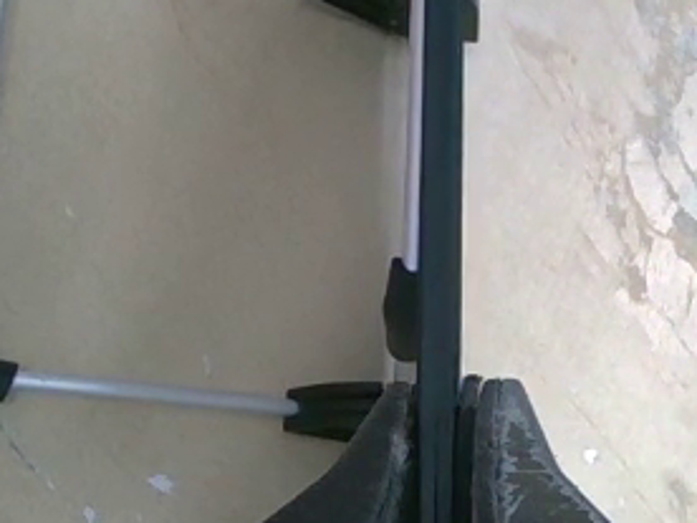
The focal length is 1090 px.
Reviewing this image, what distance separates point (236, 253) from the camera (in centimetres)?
35.2

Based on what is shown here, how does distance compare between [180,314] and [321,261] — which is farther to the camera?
[321,261]

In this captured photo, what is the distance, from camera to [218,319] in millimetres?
342

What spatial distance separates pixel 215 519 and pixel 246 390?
0.039 m

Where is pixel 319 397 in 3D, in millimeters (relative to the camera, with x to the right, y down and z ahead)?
(-8, 42, 346)

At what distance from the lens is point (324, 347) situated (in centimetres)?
35.7

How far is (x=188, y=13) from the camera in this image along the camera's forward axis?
0.369 m

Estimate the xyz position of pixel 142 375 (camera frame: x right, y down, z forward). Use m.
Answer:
(-0.057, 0.032, 0.325)

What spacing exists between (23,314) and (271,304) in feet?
0.246

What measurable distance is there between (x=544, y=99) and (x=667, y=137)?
75mm

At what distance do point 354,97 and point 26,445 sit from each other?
0.546ft

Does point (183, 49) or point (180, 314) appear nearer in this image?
point (180, 314)

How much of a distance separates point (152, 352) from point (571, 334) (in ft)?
0.546

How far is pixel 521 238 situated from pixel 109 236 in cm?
16.0

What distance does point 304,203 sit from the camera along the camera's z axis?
1.216 feet

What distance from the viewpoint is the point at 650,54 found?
494 millimetres

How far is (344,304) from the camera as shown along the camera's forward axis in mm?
366

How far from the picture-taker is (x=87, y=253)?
32.7 centimetres

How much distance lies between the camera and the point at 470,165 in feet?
1.360

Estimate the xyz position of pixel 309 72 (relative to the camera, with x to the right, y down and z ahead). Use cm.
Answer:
(-1.3, -6.7, 38.8)
